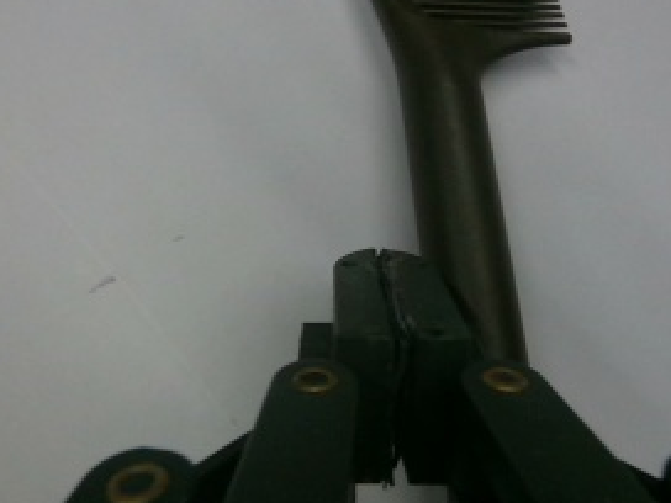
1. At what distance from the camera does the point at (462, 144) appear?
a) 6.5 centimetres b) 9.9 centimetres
b) 9.9 centimetres
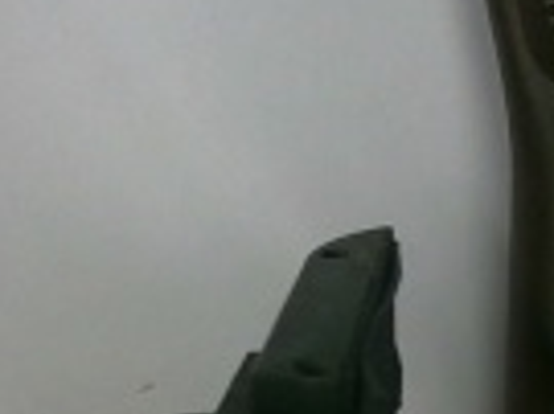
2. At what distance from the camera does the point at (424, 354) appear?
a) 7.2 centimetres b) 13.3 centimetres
b) 13.3 centimetres
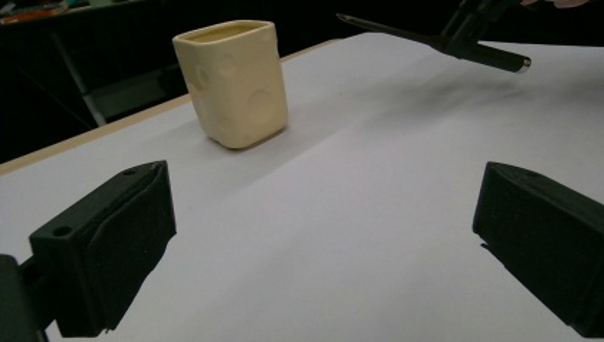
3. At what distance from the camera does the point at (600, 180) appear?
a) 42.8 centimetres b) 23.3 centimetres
b) 23.3 centimetres
